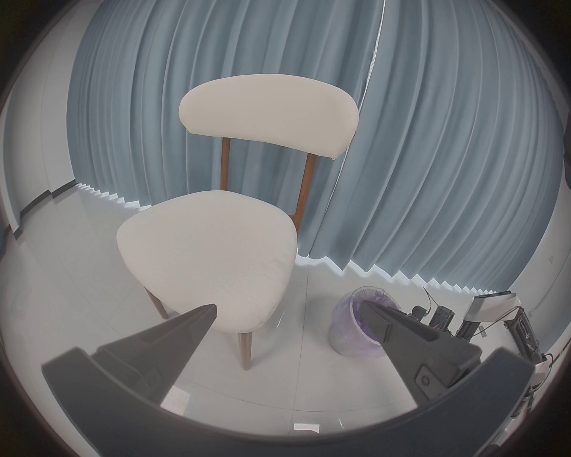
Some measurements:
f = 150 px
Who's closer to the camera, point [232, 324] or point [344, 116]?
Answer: Point [232, 324].
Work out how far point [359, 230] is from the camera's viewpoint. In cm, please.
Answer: 73.2 centimetres.
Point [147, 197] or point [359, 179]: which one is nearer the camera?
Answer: Point [359, 179].
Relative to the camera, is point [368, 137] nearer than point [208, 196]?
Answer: No.
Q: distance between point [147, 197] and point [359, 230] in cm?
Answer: 141.9 centimetres.
